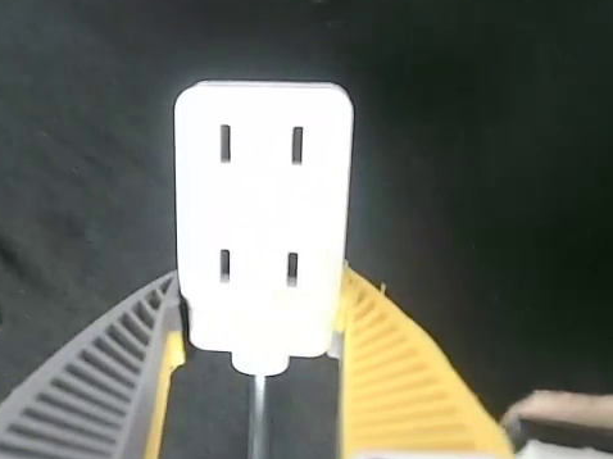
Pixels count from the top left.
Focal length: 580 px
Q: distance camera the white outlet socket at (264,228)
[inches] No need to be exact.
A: The camera is 4 inches from the white outlet socket at (264,228).
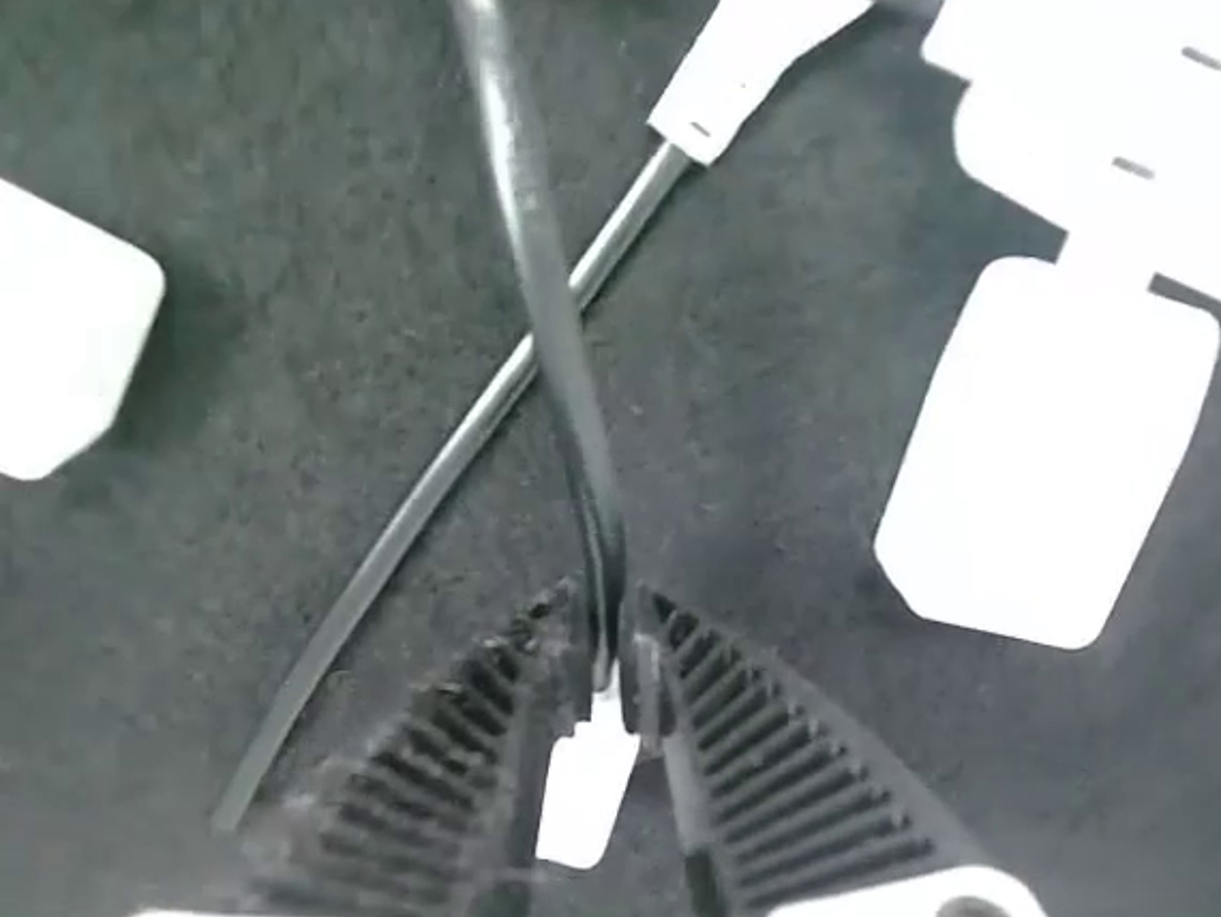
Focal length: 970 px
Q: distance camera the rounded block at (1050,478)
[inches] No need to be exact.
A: The camera is 6 inches from the rounded block at (1050,478).
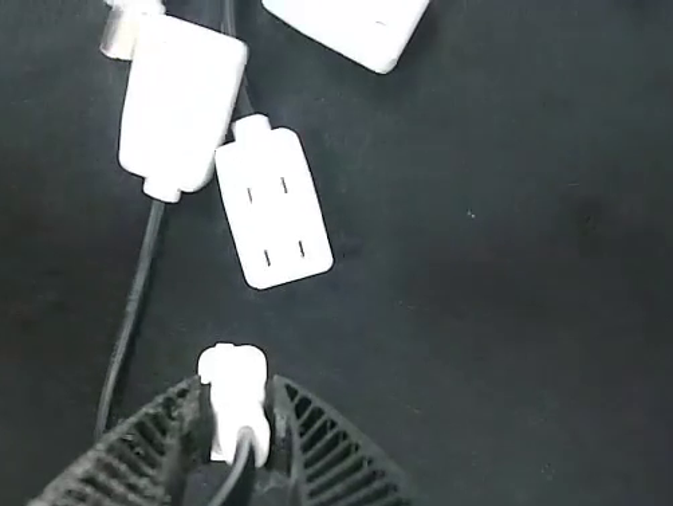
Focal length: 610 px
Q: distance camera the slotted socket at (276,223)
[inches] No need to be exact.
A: The camera is 8 inches from the slotted socket at (276,223).
